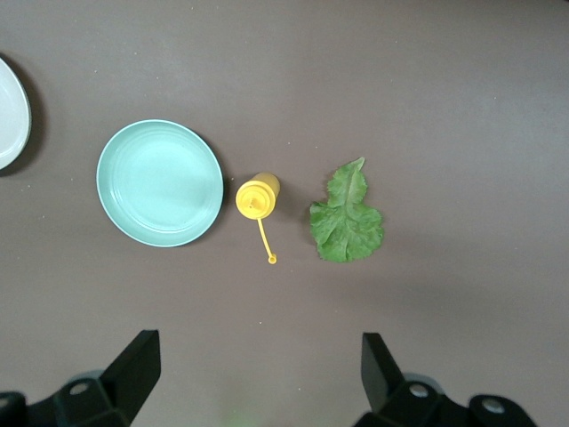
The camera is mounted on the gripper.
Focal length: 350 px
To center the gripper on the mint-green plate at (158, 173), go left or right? I'd say left.
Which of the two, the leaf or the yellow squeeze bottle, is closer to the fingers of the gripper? The yellow squeeze bottle is the nearer one.
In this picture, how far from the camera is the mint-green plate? It's about 54.5 centimeters away.
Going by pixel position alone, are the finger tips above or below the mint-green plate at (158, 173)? In the camera image, the finger tips are below the mint-green plate at (158, 173).
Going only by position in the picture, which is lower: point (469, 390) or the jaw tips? Point (469, 390) is lower in the picture.
